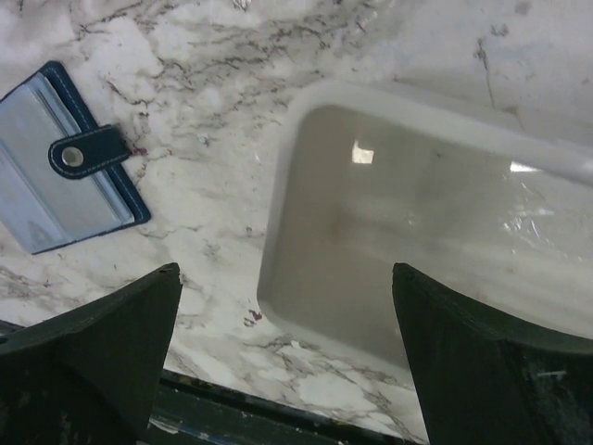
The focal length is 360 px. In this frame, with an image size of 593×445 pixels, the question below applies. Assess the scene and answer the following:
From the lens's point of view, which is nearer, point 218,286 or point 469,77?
point 469,77

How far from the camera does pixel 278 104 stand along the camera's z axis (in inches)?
6.63

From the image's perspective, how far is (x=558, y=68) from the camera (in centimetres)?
12.4

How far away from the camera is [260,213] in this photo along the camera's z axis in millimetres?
203

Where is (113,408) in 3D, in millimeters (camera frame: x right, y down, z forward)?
(-50, 49, 97)

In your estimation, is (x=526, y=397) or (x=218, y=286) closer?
(x=526, y=397)

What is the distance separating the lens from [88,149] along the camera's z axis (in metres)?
0.189

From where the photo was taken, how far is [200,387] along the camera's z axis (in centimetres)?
33.1

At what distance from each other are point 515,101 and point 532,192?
3.7cm

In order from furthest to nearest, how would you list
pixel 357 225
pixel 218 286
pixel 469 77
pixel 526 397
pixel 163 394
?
pixel 163 394, pixel 218 286, pixel 357 225, pixel 469 77, pixel 526 397

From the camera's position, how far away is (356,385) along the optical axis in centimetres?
24.7

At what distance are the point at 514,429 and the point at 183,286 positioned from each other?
229 millimetres

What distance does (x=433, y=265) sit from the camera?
181 mm

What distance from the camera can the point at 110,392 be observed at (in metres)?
0.095

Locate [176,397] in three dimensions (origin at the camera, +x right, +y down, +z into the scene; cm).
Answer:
(-12.1, 16.9, 35.5)

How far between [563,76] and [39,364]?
17.2cm

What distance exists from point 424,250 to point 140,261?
19.9 centimetres

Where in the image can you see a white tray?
(275,222)
